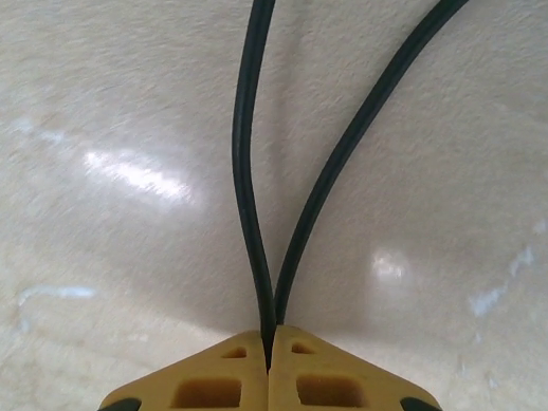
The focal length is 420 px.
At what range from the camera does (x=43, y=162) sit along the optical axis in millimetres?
88

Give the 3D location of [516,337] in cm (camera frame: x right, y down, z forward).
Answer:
(5.5, 3.0, 9.5)

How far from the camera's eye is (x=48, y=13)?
7.5cm

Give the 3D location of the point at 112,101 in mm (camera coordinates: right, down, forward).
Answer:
(-32, -20, 81)

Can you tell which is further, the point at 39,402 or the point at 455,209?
the point at 39,402

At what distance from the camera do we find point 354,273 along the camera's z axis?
92 mm

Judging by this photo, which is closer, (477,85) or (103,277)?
(477,85)

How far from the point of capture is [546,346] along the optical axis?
0.095 metres

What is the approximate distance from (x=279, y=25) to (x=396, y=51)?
0.021 metres

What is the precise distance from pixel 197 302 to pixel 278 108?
0.050 m

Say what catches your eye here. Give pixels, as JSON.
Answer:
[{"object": "loose black cable", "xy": [244, 161]}]

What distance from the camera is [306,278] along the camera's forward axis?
0.093 metres

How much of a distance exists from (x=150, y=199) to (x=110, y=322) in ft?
0.125

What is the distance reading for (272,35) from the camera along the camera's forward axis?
73 mm

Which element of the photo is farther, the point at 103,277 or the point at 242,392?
the point at 103,277

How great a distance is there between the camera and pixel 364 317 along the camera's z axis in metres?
0.096

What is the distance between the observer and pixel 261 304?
9.2 cm
